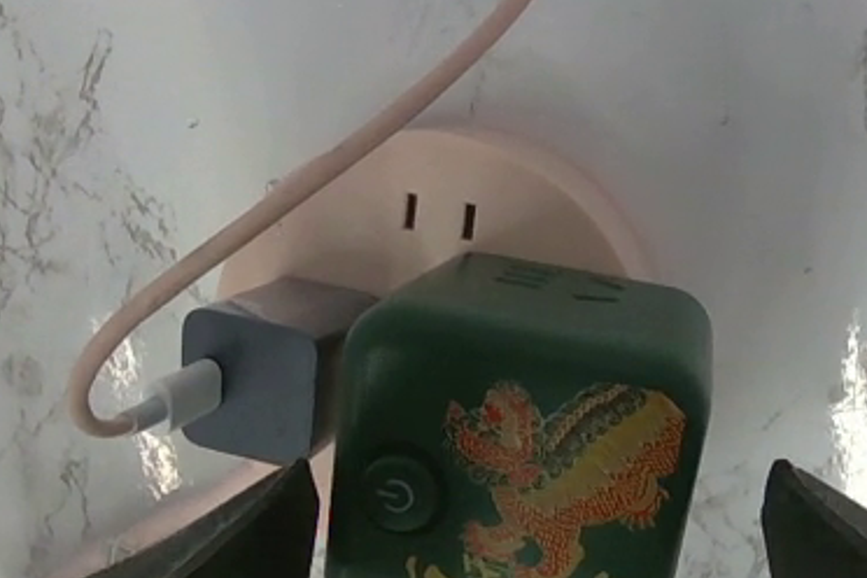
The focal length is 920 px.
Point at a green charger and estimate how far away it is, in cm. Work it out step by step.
Location: (530, 402)
Endpoints: (339, 429), (691, 495)
Span in pixels = sqrt((691 - 339)**2 + (495 - 429)**2) = 358 px
True span ~ 5.5 cm
Depth = focal length * true span / span in pixels = 920 * 5.5 / 358 = 14.1 cm
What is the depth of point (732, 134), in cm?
20.2
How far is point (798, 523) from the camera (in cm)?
13.0
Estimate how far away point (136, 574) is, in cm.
9.9
